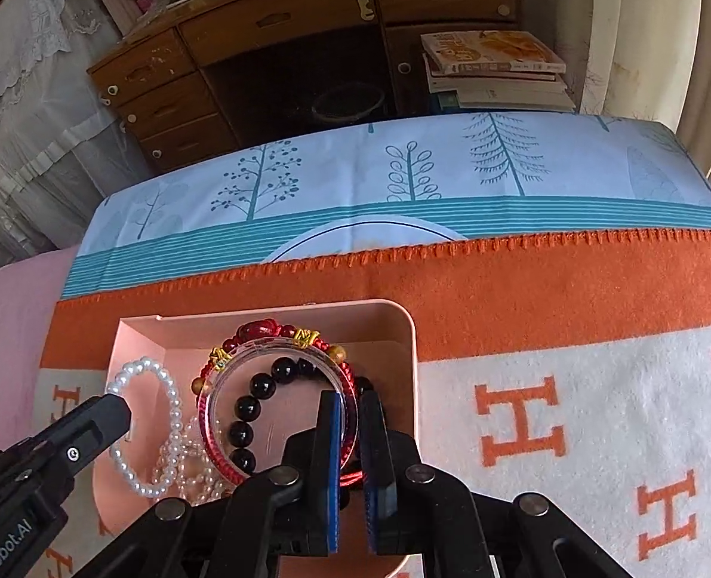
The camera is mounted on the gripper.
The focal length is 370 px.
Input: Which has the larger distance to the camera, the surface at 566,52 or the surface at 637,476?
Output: surface at 566,52
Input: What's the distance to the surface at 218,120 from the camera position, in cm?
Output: 98.2
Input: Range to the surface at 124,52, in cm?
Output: 71.4
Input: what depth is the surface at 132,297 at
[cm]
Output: 27.2
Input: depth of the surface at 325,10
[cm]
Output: 68.9
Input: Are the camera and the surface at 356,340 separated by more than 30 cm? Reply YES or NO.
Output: NO
